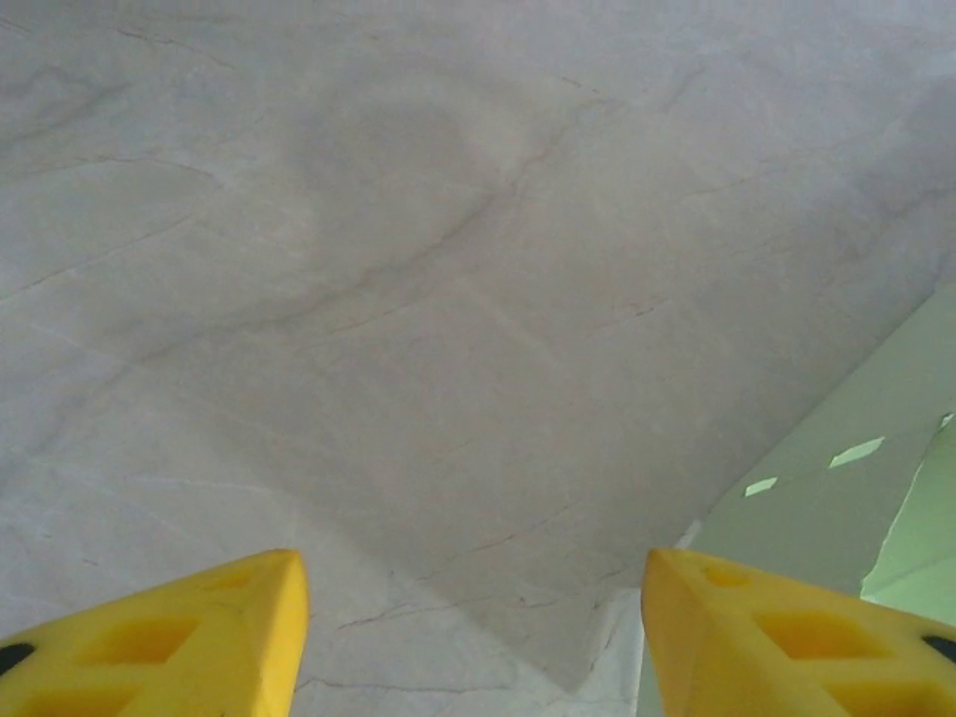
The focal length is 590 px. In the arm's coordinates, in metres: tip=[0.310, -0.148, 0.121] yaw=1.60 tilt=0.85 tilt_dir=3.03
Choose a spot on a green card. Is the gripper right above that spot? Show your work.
Green card: at (837, 492)
Spot straight below the gripper: (422, 591)
Gap right in the image ~ 0.093 m
Gap up in the image ~ 0.021 m
Image right, in the arm's axes = (cos(yaw), sin(yaw)) = (cos(1.60), sin(1.60)) = (-0.029, 1.000)
Image up, in the arm's axes = (-sin(yaw), cos(yaw)) = (-1.000, -0.029)
Move = gap right * image right + gap up * image up = 0.093 * (-0.029, 1.000) + 0.021 * (-1.000, -0.029) = (-0.024, 0.092) m
Goal = tip + move = (0.310, -0.148) + (-0.024, 0.092) = (0.286, -0.056) m
Distance to move = sqrt((-0.024)**2 + 0.092**2) = 0.095 m
Lined up (within 0.02 m)? 0.095 >= 0.02, so no
